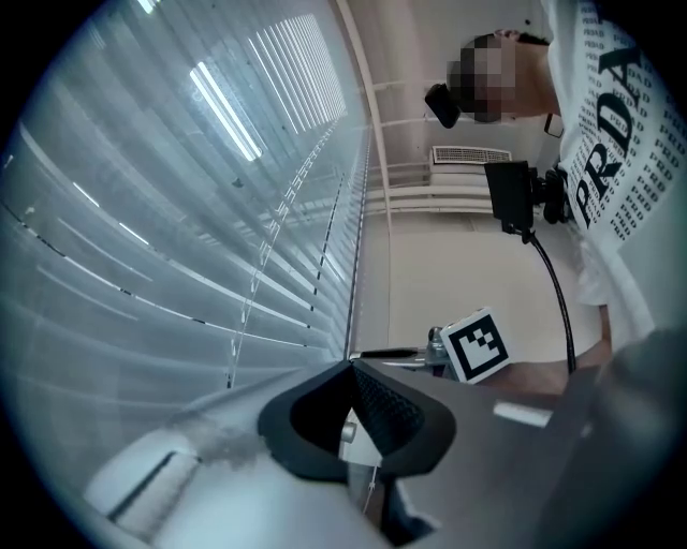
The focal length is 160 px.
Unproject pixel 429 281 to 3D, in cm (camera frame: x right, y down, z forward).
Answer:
(98.9, 7.3, 179.2)

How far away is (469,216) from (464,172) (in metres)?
0.806

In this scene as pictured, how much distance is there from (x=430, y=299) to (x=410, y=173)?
1773 mm

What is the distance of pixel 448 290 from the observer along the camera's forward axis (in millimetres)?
1685

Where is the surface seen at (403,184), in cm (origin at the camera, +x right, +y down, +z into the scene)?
(85.0, -135.7, 216.9)

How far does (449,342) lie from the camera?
0.468 ft

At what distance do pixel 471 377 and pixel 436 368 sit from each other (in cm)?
4.0

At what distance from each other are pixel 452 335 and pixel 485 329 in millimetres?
36

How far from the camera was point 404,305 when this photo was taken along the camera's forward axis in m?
1.735

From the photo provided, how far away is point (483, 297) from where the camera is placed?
1526 mm

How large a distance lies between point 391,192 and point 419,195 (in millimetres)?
375

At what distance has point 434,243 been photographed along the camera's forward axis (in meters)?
2.026

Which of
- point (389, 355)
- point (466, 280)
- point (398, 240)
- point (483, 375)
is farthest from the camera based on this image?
point (398, 240)

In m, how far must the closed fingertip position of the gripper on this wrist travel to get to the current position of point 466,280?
2.116

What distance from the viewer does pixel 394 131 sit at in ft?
5.491

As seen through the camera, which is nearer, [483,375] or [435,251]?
[483,375]

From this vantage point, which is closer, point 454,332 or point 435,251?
point 454,332

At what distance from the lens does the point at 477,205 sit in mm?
1678

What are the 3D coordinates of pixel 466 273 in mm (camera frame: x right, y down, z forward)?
(1463, -17, 1711)

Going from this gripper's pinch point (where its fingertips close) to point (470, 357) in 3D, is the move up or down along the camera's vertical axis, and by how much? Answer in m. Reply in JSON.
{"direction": "down", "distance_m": 0.029}

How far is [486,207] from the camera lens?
165.7 centimetres

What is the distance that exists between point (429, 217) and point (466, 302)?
140.5 cm

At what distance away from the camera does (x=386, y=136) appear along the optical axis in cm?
176.0

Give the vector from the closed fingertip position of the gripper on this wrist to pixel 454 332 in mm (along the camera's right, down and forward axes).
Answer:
(103, 6, 34)

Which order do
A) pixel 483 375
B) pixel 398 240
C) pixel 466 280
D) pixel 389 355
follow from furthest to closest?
pixel 398 240 → pixel 466 280 → pixel 389 355 → pixel 483 375
